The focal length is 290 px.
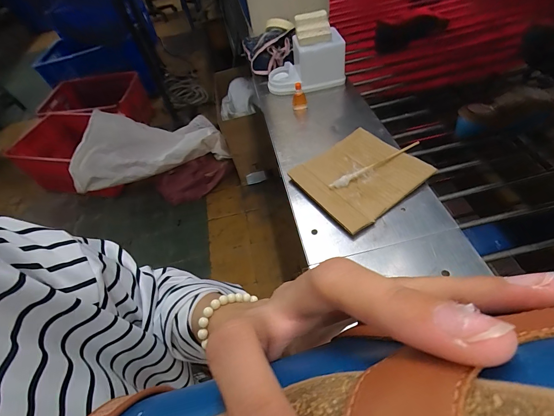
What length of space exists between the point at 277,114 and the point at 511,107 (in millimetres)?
484

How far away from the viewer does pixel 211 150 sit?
1672 millimetres

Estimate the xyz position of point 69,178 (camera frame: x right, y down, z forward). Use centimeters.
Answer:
(-108.4, -15.1, 152.0)

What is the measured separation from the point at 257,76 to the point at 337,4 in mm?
601

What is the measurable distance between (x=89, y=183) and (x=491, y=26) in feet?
6.090

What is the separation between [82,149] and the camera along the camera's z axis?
1.454 m

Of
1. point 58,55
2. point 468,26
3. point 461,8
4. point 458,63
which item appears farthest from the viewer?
point 58,55

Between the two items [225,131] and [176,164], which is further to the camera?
[176,164]

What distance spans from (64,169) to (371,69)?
150.5 centimetres

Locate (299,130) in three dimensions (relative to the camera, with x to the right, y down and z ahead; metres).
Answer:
(0.051, -0.179, 0.675)

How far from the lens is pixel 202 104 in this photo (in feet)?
7.402

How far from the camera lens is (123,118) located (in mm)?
1633

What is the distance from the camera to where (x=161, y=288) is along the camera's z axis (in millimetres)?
309

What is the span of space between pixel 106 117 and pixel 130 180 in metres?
0.371

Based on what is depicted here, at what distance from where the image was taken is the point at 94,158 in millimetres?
1464

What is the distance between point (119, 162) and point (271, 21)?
1.072 m

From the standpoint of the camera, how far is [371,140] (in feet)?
1.918

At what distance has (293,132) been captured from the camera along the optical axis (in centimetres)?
66.0

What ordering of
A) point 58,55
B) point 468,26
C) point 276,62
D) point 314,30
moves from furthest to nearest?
point 58,55, point 468,26, point 276,62, point 314,30

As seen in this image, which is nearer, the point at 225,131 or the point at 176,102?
the point at 225,131

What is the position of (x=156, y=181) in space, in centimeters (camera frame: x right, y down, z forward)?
(-69.7, -15.1, 167.9)

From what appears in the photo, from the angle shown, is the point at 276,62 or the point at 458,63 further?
the point at 458,63

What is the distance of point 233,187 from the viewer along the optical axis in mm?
1688
